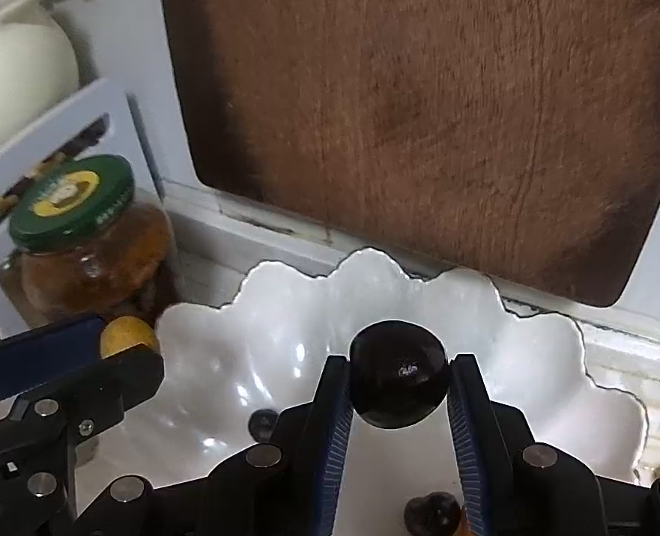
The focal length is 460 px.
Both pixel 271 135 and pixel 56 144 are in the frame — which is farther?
pixel 56 144

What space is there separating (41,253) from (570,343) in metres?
0.28

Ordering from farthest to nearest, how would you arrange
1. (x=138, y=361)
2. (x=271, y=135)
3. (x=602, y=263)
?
(x=271, y=135)
(x=602, y=263)
(x=138, y=361)

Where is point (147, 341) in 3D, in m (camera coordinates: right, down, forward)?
(-0.062, 0.025, 0.147)

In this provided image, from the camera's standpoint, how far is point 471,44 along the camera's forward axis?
0.504 feet

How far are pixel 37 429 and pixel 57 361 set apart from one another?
0.05 metres

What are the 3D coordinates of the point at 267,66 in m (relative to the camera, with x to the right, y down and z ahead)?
(-0.033, -0.098, 0.211)

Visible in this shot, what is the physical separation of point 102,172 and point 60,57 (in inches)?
5.09

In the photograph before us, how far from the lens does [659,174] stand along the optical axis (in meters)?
0.14

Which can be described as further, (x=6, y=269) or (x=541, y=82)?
(x=6, y=269)

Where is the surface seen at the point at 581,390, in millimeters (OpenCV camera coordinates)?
(127, 65, 207)

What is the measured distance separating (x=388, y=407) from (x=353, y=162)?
5.50 inches

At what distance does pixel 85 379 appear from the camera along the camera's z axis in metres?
0.11

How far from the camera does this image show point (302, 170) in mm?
244

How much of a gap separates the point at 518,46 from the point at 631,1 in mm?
46

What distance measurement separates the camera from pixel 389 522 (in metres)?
0.22

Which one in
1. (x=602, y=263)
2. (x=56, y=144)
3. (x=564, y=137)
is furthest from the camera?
(x=56, y=144)

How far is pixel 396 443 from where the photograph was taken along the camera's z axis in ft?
0.82

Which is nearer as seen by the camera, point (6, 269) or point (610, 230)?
point (610, 230)

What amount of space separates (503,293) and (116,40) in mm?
335

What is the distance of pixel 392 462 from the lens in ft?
0.80

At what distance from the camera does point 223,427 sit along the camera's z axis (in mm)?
260

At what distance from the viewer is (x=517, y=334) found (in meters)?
0.24
